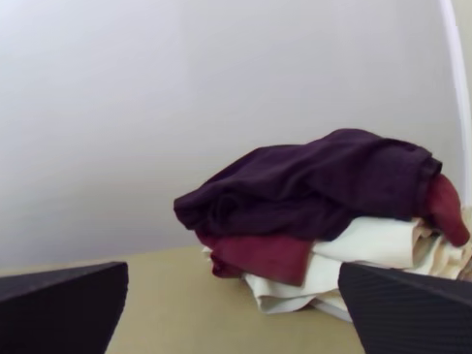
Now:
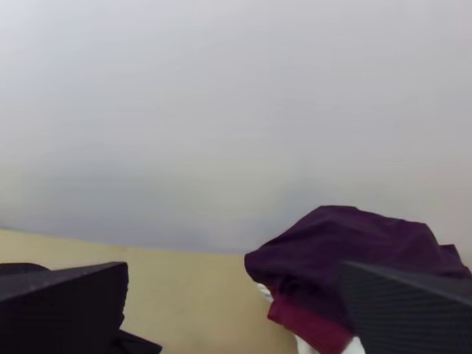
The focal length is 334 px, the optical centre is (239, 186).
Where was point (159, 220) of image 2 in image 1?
[105, 237]
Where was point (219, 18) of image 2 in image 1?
[140, 23]
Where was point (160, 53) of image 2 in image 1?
[91, 63]
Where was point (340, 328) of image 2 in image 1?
[295, 241]
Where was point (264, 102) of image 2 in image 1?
[188, 90]
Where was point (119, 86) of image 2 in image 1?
[57, 101]
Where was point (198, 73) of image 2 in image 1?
[125, 74]
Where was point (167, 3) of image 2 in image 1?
[95, 18]
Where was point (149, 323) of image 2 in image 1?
hidden
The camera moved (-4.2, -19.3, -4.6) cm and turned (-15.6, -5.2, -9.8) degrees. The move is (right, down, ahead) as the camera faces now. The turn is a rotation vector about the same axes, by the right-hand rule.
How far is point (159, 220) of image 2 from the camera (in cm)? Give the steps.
In image 1: (105, 237)
Lens distortion: too large to triangulate
Depth ≈ 71.8 cm
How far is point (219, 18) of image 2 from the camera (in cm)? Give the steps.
In image 1: (140, 23)
Lens distortion: too large to triangulate
Depth ≈ 51.2 cm
